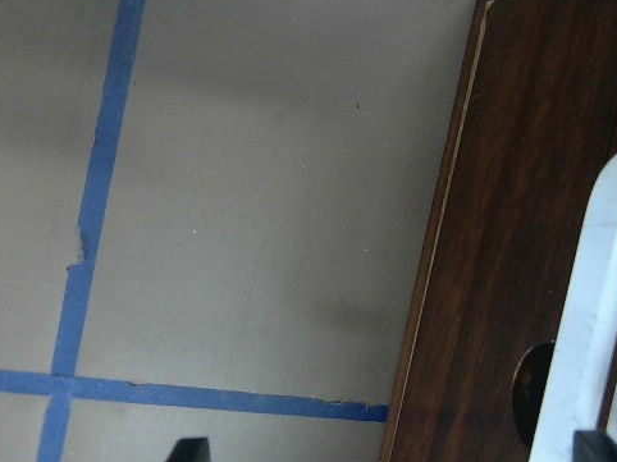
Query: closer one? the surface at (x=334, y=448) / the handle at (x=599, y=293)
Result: the handle at (x=599, y=293)
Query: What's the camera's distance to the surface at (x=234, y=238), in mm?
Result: ~280 millimetres
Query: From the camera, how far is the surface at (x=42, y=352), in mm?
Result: ~266 millimetres
